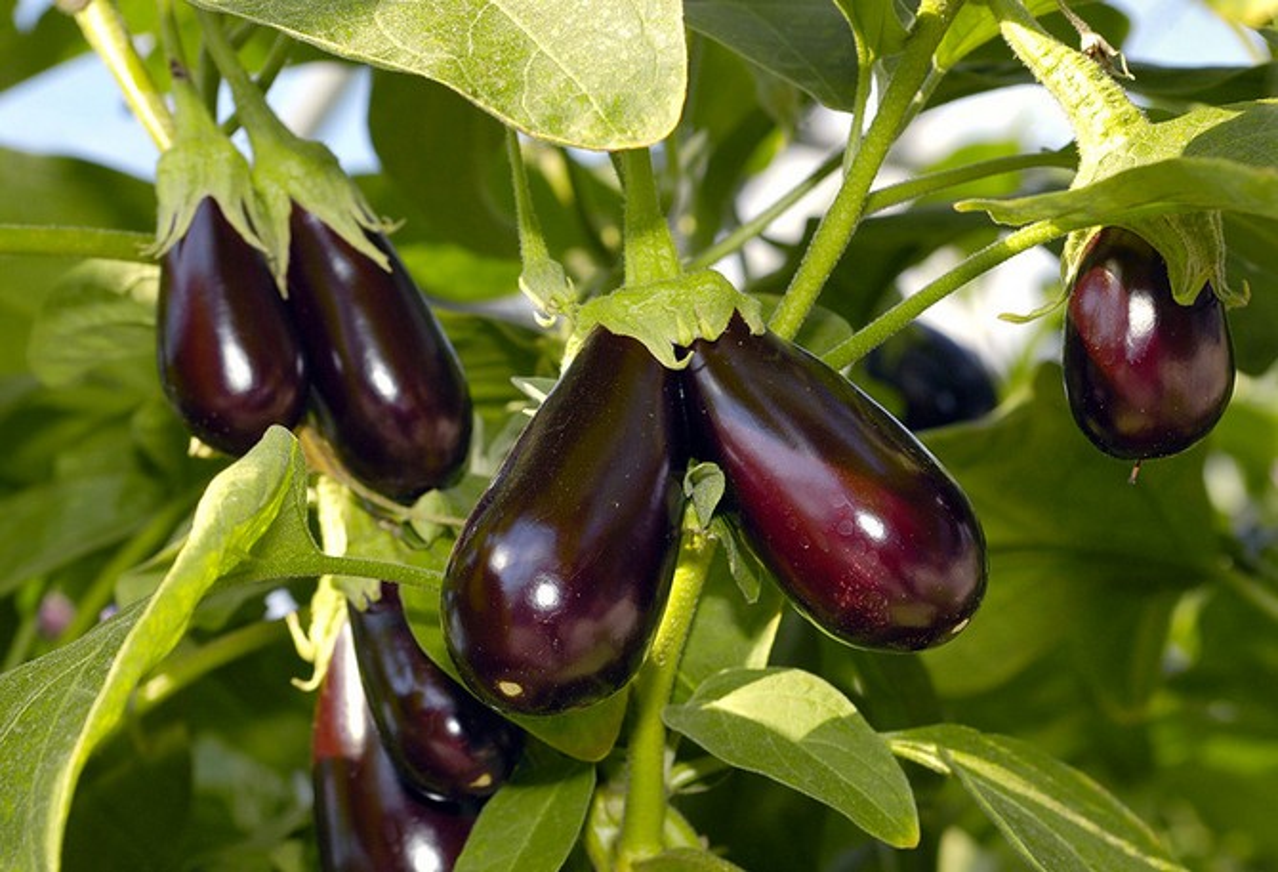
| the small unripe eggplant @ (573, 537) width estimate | 6.4 centimeters |
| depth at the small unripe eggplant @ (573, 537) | 84.2 centimeters |
